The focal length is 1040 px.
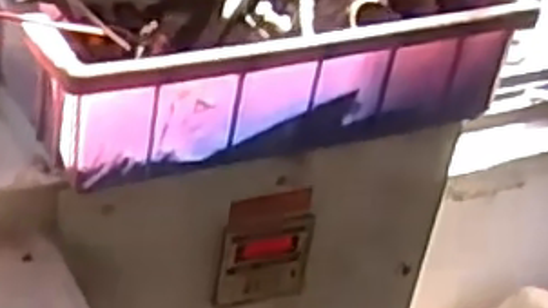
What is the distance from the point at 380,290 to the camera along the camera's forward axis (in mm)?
882

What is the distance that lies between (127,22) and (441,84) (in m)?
0.24

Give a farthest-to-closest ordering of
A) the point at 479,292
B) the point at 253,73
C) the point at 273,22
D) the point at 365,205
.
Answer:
the point at 479,292 → the point at 365,205 → the point at 273,22 → the point at 253,73

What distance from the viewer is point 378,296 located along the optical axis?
2.912 feet

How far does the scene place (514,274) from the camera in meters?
1.54

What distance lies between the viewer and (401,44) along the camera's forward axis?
28.67 inches

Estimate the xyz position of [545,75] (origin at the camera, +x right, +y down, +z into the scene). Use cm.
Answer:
(36.6, -10.8, 149.0)

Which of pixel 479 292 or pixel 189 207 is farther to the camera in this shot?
pixel 479 292

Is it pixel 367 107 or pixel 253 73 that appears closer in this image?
pixel 253 73

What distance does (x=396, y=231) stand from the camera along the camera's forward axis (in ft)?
2.77

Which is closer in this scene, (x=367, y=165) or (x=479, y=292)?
(x=367, y=165)

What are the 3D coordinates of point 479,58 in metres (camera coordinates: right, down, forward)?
(0.146, -0.069, 0.777)

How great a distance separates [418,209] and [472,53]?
0.447ft

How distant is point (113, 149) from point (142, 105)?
0.03 meters

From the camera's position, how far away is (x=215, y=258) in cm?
77.3

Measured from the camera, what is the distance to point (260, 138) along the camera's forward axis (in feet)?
2.34

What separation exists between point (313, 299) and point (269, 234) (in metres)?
0.11

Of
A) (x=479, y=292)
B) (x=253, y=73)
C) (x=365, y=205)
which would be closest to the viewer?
(x=253, y=73)

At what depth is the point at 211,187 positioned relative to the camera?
28.85 inches

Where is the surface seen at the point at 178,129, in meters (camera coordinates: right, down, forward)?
(-0.061, -0.016, 0.669)

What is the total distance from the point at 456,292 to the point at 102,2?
96.9 cm

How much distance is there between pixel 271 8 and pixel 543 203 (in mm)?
838

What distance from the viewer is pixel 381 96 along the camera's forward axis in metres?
0.75
